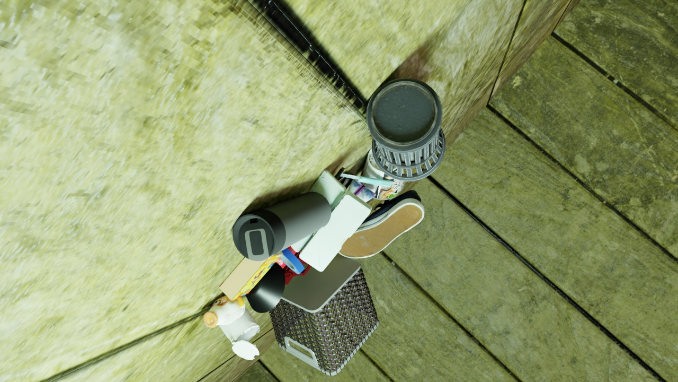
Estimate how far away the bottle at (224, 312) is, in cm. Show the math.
Opposite edges: (203, 320), (244, 302)
Real size across the line of sight ≈ 10.1 cm
Size in pixels = √((244 - 203)² + (320 - 302)²) = 45 px
Focal length ≈ 490 px
Depth = focal length · real size / size in pixels = 490 · 10.1 / 45 = 110.0 cm
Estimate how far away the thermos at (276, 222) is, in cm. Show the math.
Opposite edges: (234, 243), (331, 209)
Real size across the line of sight ≈ 19.2 cm
Size in pixels = √((331 - 234)² + (243 - 209)²) = 103 px
Depth = focal length · real size / size in pixels = 490 · 19.2 / 103 = 91.3 cm
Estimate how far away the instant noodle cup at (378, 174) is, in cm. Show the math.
Opposite edges: (366, 155), (402, 190)
Real size across the line of sight ≈ 13.1 cm
Size in pixels = √((402 - 366)² + (190 - 155)²) = 50 px
Depth = focal length · real size / size in pixels = 490 · 13.1 / 50 = 128.4 cm
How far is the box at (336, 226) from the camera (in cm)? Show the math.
Opposite edges: (352, 193), (300, 258)
Real size across the line of sight ≈ 17.9 cm
Size in pixels = √((352 - 300)² + (258 - 193)²) = 83 px
Depth = focal length · real size / size in pixels = 490 · 17.9 / 83 = 105.7 cm
